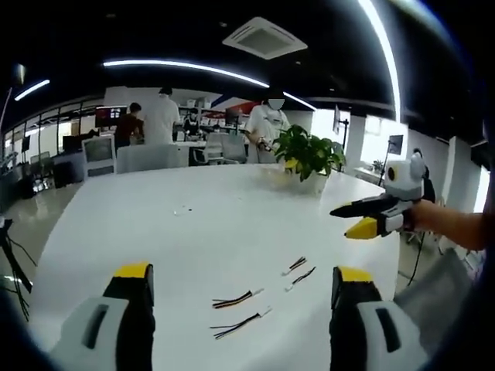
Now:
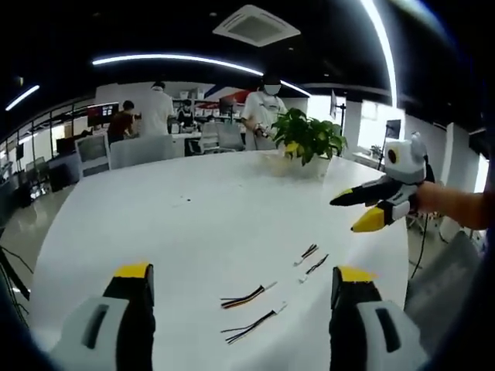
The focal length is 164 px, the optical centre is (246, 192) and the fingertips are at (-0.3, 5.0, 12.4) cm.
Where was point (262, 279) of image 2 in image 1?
[251, 285]
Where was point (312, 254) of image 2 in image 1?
[299, 266]
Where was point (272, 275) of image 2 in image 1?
[261, 282]
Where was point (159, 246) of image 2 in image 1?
[159, 249]
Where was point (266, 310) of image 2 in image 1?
[252, 312]
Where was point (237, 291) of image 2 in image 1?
[227, 294]
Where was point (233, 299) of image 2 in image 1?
[223, 301]
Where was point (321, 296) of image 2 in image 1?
[305, 304]
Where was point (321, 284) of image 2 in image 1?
[306, 294]
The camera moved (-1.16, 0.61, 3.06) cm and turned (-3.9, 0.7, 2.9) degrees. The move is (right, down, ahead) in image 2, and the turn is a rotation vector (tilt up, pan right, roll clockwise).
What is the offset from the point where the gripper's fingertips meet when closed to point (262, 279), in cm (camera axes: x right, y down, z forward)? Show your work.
In image 1: (251, 285)
Lens distortion: too large to triangulate
Depth ≈ 23.6 cm
Right of the camera ≈ 2.6 cm
Down from the camera ≈ 14.0 cm
Offset = (right, down, depth) − fingertips = (2.6, 14.0, 23.6) − (-0.3, 5.0, 12.4) = (2.9, 9.0, 11.2) cm
Between the fingers? no
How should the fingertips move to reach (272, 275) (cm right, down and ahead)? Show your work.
In image 1: (261, 282)
Lens distortion: too large to triangulate
Depth ≈ 24.5 cm
Right of the camera ≈ 4.4 cm
Down from the camera ≈ 13.7 cm
Offset = (right, down, depth) − fingertips = (4.4, 13.7, 24.5) − (-0.3, 5.0, 12.4) = (4.7, 8.7, 12.1) cm
Between the fingers? no
